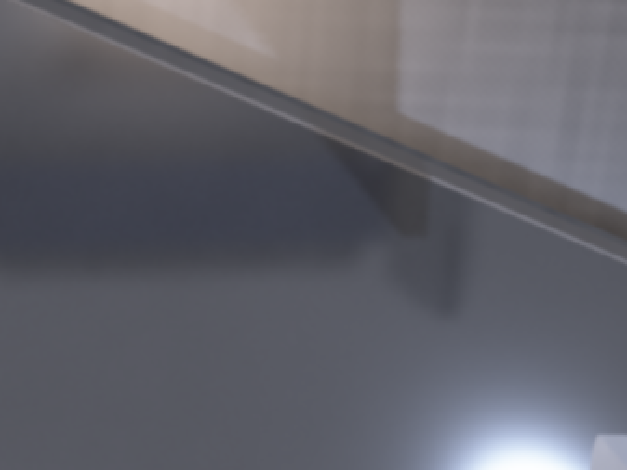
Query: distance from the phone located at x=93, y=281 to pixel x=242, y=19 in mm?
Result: The distance of the phone located at x=93, y=281 from pixel x=242, y=19 is about 42 millimetres.
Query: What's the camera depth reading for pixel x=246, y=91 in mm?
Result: The depth of pixel x=246, y=91 is 160 millimetres.
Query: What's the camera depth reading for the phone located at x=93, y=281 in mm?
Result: The phone located at x=93, y=281 has a depth from the camera of 165 millimetres.
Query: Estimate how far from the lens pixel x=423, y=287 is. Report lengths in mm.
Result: The range from the camera to pixel x=423, y=287 is 171 millimetres.
